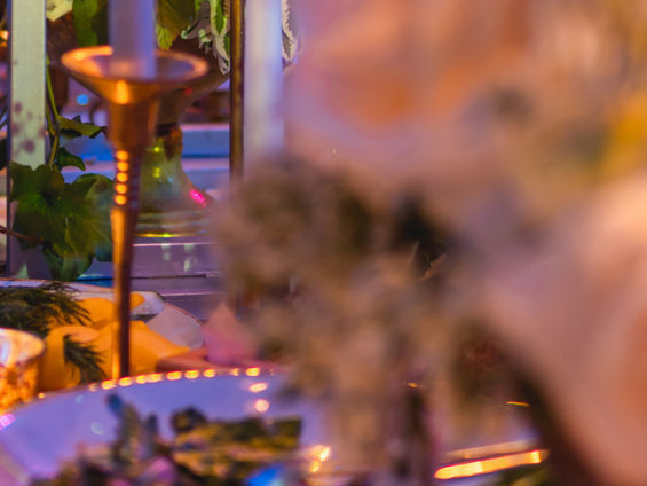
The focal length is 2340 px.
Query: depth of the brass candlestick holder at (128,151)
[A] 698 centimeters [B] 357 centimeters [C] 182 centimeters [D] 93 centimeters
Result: [D] 93 centimeters
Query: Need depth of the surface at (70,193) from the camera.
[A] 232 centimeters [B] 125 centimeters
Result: [B] 125 centimeters
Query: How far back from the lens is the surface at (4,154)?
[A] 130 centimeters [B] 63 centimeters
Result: [A] 130 centimeters
